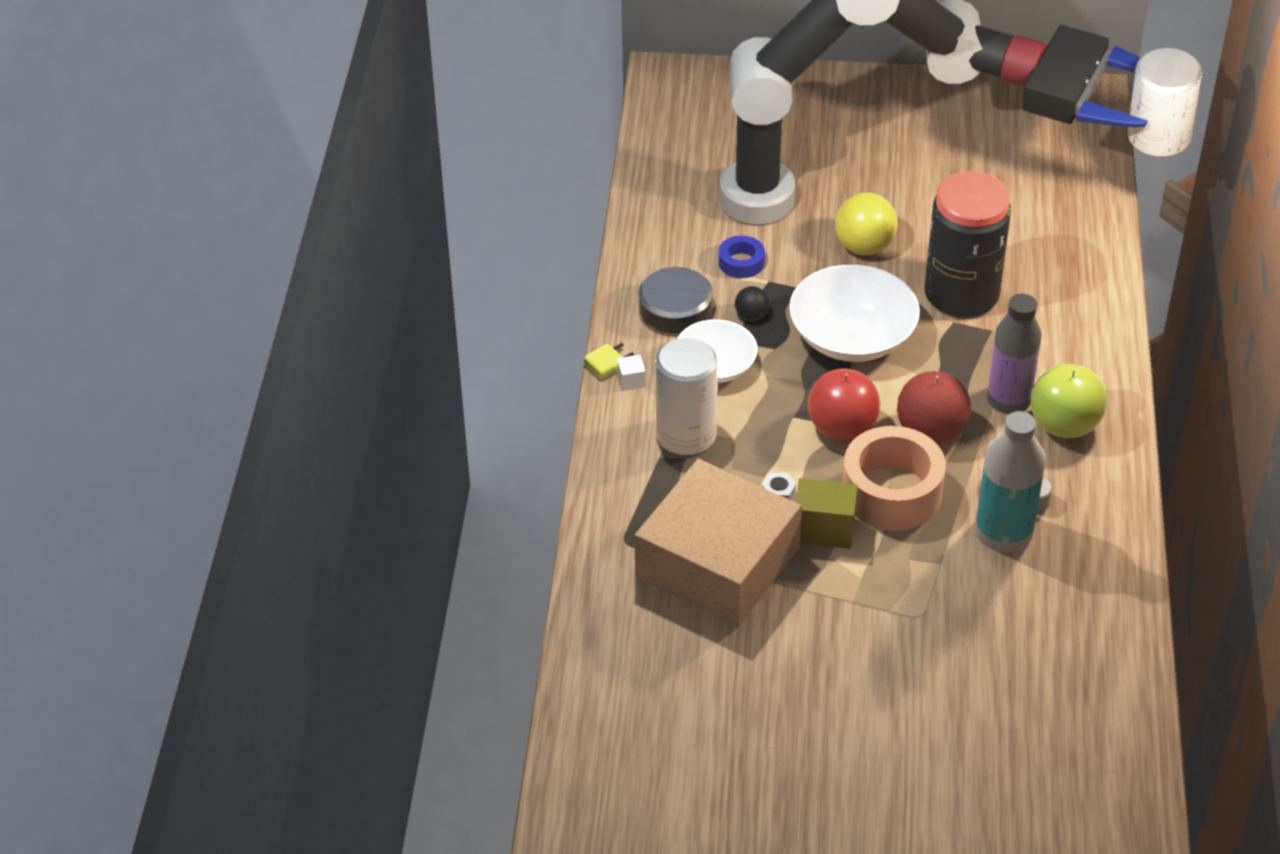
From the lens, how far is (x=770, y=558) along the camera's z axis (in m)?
2.450

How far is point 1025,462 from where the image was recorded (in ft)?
7.958

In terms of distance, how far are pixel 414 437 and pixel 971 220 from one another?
90.5cm

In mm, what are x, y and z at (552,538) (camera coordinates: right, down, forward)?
(-135, 172, 3702)

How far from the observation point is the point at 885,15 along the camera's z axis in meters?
2.652

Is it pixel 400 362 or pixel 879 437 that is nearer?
pixel 879 437

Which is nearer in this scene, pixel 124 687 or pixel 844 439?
pixel 844 439

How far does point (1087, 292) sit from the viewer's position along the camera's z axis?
2.785 metres

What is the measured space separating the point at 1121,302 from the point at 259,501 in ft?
3.462

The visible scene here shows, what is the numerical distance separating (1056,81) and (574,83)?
1806 millimetres

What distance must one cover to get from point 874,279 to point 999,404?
0.221m

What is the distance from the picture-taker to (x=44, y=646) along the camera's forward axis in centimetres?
356.5

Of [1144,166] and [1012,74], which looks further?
[1144,166]

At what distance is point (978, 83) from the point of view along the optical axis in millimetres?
3053

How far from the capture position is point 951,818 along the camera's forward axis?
228.6 centimetres

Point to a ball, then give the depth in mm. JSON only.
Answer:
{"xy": [866, 224], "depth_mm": 2780}

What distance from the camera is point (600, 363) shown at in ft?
8.822

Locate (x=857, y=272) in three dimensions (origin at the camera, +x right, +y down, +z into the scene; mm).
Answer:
(250, -178, 2756)
